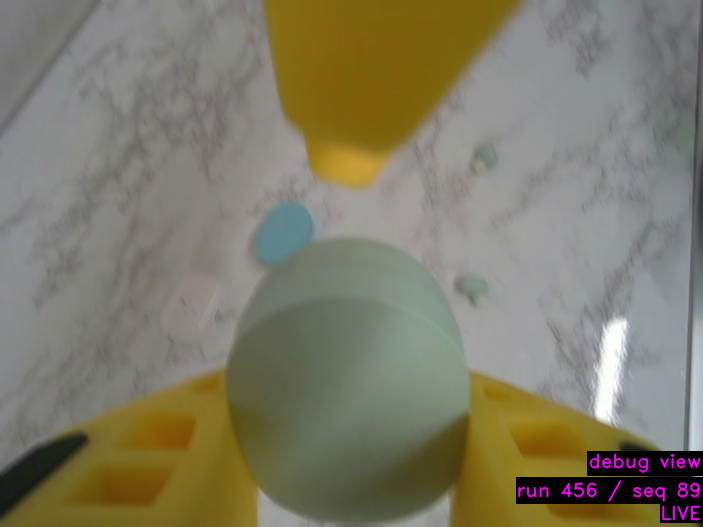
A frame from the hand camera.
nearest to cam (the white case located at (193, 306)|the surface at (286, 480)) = The surface at (286, 480)
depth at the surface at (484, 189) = 38.3 cm
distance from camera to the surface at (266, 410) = 6.7 cm
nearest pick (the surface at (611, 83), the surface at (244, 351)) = The surface at (244, 351)
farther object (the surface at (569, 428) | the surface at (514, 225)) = The surface at (514, 225)
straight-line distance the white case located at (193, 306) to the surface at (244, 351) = 30.7 cm
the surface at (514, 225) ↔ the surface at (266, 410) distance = 34.1 cm
